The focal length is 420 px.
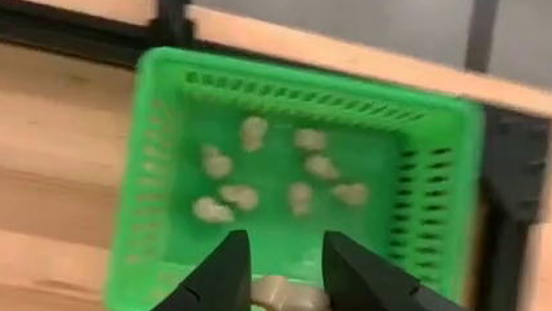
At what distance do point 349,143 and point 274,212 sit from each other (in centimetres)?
5.7

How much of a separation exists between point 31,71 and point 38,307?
123 mm

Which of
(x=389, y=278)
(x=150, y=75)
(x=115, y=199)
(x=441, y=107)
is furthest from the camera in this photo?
(x=115, y=199)

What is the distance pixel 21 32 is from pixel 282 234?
0.559 ft

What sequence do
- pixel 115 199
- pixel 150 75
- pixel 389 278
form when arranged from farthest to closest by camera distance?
pixel 115 199 → pixel 150 75 → pixel 389 278

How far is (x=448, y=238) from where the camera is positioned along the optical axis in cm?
19.8

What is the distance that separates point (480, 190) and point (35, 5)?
0.844ft

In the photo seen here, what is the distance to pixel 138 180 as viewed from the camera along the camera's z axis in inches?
6.80

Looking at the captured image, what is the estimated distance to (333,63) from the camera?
0.813 ft

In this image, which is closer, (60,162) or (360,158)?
(60,162)

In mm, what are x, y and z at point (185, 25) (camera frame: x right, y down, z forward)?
(-44, -63, 207)

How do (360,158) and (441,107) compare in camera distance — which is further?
(360,158)

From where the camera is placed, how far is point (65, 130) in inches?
8.52

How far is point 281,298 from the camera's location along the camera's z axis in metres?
0.092

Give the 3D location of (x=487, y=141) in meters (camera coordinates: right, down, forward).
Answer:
(0.115, -0.007, 0.237)

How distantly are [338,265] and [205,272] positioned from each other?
28 mm

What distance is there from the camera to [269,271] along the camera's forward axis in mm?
226

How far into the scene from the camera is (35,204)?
21.1 centimetres

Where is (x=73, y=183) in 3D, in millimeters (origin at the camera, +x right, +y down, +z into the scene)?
(-106, 15, 215)

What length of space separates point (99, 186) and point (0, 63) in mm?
82

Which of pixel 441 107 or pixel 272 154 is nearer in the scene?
pixel 441 107

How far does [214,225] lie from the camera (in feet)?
0.738

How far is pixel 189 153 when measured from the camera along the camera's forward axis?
22.6cm
